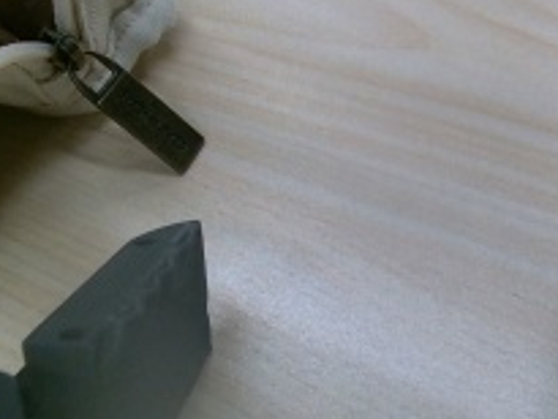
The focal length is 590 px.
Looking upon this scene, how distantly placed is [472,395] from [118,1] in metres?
0.11

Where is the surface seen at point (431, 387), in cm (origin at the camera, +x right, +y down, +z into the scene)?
(2.7, 3.2, 10.2)

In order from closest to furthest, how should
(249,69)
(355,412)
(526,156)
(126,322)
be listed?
(126,322) < (355,412) < (526,156) < (249,69)

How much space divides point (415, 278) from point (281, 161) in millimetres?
39

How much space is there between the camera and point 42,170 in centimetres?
13.9

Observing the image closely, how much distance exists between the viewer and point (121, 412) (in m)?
0.07

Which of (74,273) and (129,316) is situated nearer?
(129,316)

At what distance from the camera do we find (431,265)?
11.4 centimetres

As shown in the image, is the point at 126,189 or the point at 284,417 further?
the point at 126,189

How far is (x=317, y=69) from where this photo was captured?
142 millimetres

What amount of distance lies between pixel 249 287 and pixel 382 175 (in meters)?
0.04

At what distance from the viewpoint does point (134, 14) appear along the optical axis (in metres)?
0.14

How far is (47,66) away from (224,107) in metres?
0.04

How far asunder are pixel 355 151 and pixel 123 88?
49mm

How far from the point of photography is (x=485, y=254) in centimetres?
11.3

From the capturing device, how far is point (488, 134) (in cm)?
12.7

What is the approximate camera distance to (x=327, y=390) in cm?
10.5

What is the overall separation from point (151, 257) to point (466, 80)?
3.49 inches

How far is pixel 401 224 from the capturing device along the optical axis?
11.9cm

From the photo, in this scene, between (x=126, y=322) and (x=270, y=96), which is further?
(x=270, y=96)

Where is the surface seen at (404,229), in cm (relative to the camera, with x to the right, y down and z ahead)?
(2.6, 0.4, 11.8)

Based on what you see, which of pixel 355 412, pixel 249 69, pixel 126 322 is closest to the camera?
pixel 126 322

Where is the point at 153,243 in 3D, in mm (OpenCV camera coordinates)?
(-17, 5, 87)
